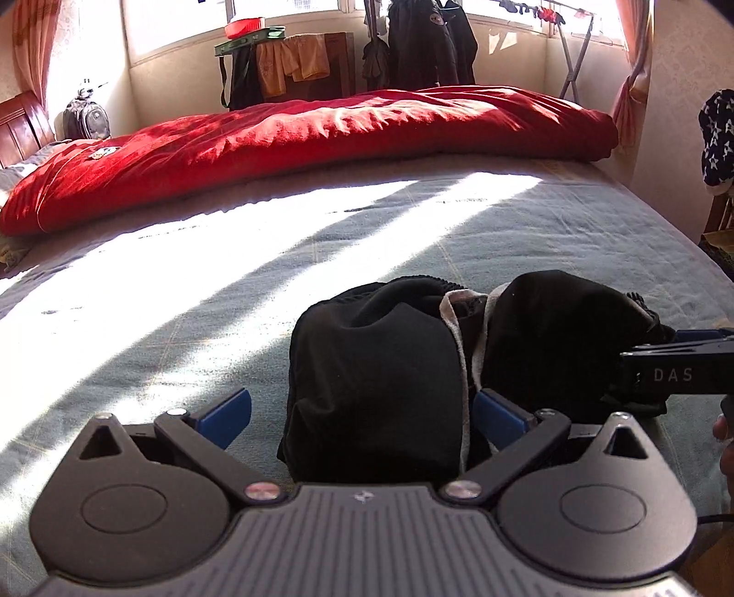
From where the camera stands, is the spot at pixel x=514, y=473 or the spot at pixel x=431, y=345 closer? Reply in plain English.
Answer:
Closer: the spot at pixel x=514, y=473
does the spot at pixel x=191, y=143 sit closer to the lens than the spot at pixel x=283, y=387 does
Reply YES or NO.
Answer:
NO.
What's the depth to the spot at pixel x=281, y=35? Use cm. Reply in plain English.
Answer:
The spot at pixel x=281, y=35 sits about 125.3cm away.
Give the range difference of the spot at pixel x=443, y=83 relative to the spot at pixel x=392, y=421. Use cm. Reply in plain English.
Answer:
I'd say 109.1cm.
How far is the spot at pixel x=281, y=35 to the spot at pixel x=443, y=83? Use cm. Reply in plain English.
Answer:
It comes to 83.5cm.
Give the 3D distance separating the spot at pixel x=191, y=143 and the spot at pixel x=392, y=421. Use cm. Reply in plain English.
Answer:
I'd say 77.9cm.
